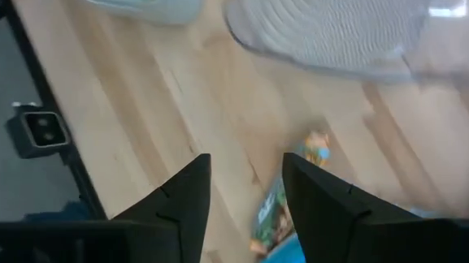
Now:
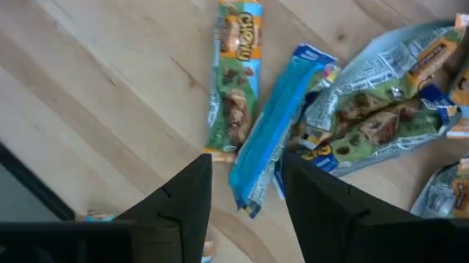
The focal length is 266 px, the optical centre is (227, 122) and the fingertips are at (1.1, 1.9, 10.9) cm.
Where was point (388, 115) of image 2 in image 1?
out of view
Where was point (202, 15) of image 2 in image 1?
[283, 136]
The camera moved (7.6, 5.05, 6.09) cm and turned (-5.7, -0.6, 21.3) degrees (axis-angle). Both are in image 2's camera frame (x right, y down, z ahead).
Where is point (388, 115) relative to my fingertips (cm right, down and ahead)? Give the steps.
In image 1: out of view, so can't triangulate
Depth ≈ 17.9 cm
Right of the camera ≈ 11.0 cm
Down from the camera ≈ -0.5 cm
From the fingertips = (right, down, depth) − fingertips = (11.0, -0.5, 17.9) − (1.1, 1.9, 10.9) = (9.9, -2.4, 7.0) cm
Would the fingertips close on that exact spot? no
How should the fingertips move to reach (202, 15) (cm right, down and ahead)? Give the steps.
In image 1: (283, 136)
Lens distortion: small
Without the rotation = (283, 136) rotated by (5.7, 0.6, -21.3) degrees = (282, 88)
Shift in x = 282 − 202 = 80 px
Pixels from centre = 282 − 227 = 55 px
Depth = (focal length × move right − pixels from centre × move ahead) / shift = (266 × 7.6 − 55 × 6.09) / 80 = (2021.6 − 334.95) / 80 = 1686.65 / 80 = 21.1 cm
Right of the camera ≈ -1.9 cm
Down from the camera ≈ -8.6 cm
From the fingertips = (right, down, depth) − fingertips = (-1.9, -8.6, 21.1) − (1.1, 1.9, 10.9) = (-3.0, -10.5, 10.2) cm
Would the fingertips close on that exact spot? no
